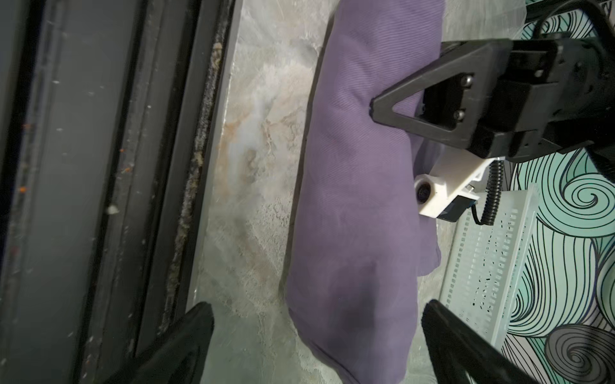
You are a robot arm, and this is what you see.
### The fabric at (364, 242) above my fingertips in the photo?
Yes

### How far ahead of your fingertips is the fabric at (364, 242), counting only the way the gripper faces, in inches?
2.2 in

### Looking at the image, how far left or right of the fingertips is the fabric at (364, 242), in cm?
Right by 3.6 cm

